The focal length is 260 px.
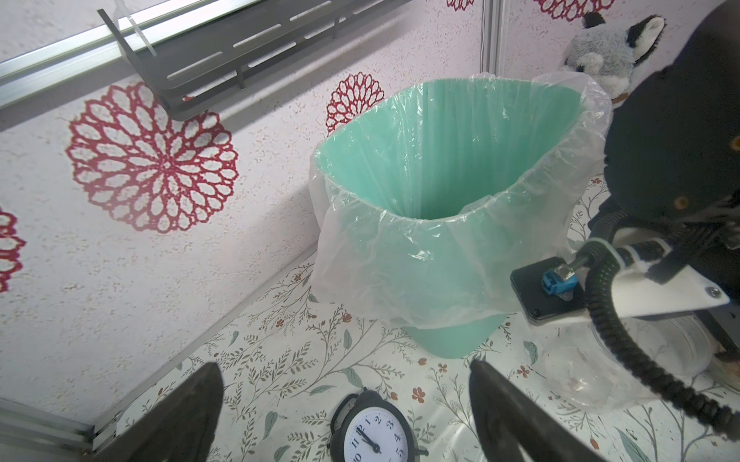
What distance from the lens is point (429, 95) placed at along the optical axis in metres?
0.350

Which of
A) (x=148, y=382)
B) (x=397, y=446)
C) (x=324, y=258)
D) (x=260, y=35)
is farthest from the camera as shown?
(x=148, y=382)

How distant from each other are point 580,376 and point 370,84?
555mm

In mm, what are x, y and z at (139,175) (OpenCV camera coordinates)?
(-293, -69, 358)

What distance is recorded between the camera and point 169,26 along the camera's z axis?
291 mm

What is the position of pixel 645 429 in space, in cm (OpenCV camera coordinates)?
(29.1, 18.5, 25.6)

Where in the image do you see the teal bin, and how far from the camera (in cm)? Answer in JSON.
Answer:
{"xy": [440, 160], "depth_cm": 37.4}

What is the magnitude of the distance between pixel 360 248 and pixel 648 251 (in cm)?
16.5

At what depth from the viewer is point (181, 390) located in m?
0.074

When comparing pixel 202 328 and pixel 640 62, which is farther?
pixel 202 328

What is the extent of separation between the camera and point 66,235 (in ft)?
1.098

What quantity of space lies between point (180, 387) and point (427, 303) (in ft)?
0.552

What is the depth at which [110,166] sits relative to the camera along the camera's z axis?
33.7 centimetres

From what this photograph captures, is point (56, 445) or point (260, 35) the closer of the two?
point (260, 35)

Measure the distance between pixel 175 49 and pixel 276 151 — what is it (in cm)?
19.4

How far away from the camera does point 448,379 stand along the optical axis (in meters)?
0.333

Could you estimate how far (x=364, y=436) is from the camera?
28.8 cm

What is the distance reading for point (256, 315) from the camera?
494 mm
